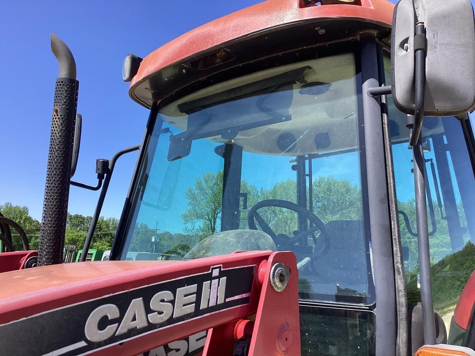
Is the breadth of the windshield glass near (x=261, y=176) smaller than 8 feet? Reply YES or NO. YES
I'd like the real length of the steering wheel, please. It's 1.2 feet long.
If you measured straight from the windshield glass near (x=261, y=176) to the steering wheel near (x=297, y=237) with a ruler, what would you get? ~1.2 feet
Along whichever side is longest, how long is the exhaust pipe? That's around 2.8 feet.
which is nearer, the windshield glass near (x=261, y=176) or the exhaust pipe The exhaust pipe, it seems.
